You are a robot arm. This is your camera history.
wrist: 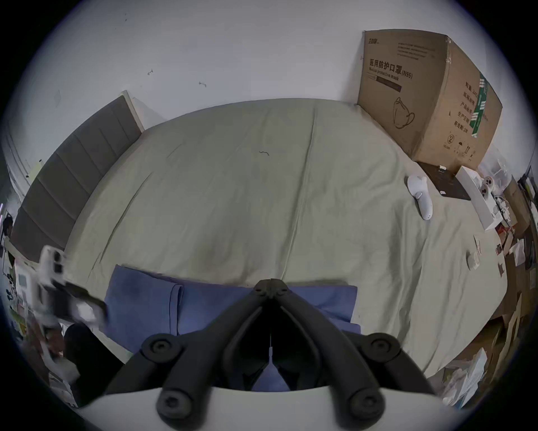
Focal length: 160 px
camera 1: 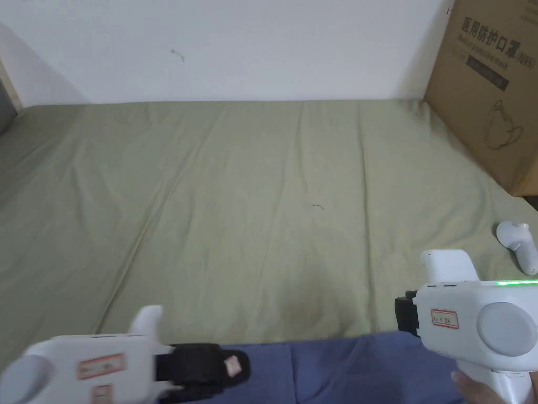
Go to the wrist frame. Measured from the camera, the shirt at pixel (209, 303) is 20.1 cm away.
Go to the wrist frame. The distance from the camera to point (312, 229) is 27.0 cm.
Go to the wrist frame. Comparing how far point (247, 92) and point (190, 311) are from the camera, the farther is point (247, 92).
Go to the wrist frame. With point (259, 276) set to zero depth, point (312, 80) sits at 42.6 cm.
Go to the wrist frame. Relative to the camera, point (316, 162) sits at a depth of 37.1 cm.
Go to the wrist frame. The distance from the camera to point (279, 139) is 44.8 cm.
